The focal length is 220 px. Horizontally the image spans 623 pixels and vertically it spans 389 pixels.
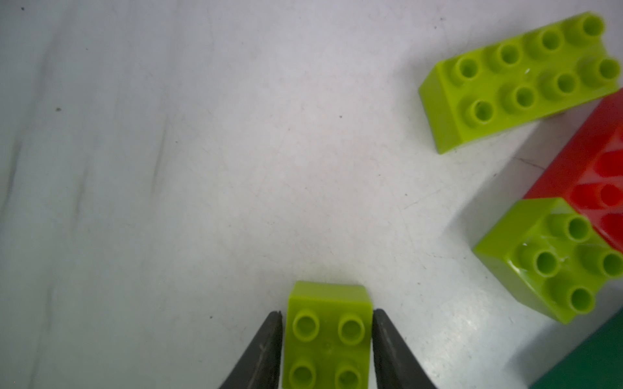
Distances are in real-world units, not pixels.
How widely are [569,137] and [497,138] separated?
0.031 m

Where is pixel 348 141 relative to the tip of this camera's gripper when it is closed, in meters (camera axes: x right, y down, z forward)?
(0.011, -0.073, 0.001)

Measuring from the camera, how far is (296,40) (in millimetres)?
97

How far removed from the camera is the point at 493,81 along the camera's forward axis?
80 millimetres

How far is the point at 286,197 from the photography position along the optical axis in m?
0.096

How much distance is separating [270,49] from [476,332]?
14.5cm

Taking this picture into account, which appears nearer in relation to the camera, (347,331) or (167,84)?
(347,331)

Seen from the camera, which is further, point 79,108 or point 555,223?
point 79,108

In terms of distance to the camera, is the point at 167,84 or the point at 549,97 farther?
the point at 167,84

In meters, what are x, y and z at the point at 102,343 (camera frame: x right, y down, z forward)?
(-0.094, 0.059, 0.093)

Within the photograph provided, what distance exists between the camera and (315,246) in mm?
94

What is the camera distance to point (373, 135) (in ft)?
0.314

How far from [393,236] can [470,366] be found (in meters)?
0.060

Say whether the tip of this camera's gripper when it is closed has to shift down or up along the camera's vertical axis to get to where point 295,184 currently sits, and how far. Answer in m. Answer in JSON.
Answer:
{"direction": "up", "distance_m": 0.055}

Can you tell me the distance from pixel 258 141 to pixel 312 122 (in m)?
0.025

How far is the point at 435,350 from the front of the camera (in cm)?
9.1

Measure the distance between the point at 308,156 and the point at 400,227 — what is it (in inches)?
1.93

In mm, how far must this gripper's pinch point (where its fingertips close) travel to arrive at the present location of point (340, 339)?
23

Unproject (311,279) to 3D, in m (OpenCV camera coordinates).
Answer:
(-0.005, 0.034, 0.093)

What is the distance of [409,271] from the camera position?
3.66 inches

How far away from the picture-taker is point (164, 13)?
0.099 meters

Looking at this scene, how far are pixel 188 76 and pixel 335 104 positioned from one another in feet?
0.219

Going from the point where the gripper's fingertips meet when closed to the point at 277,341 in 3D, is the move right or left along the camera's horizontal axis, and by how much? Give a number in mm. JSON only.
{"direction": "left", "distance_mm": 18}

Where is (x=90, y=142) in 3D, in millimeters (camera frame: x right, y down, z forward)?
(-103, -22, 97)

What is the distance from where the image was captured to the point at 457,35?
0.096m
